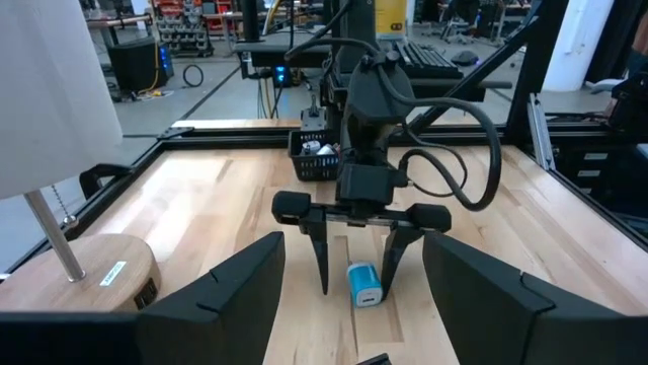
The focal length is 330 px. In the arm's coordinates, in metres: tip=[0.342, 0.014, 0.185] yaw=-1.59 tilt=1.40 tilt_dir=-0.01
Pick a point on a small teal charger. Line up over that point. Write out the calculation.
Small teal charger: pixel (366, 285)
Going straight down, the gripper lands: below the image
Gap right in the image ≈ 0.023 m
Gap up in the image ≈ 0.142 m
Image right, in the arm's axes = (cos(yaw), sin(yaw)) = (cos(-1.59), sin(-1.59)) = (-0.019, -1.000)
Image up, in the arm's axes = (-sin(yaw), cos(yaw)) = (1.000, -0.019)
Move = gap right × image right + gap up × image up = 0.023 × (-0.019, -1.000) + 0.142 × (1.000, -0.019) = (0.142, -0.026) m
Goal = tip + move = (0.342, 0.014) + (0.142, -0.026) = (0.484, -0.012) m
Distance to move = √(0.142² + (-0.026)²) = 0.144 m
Lined up to begin with (within 0.02 m)? 0.144 ≥ 0.02, so no
